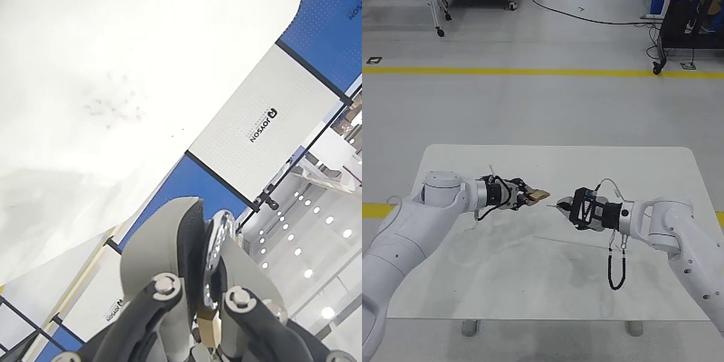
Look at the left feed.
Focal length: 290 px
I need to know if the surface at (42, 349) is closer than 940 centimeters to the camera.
Yep.
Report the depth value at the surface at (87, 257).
4.162 meters.
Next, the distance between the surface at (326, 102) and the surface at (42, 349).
5.304 meters.
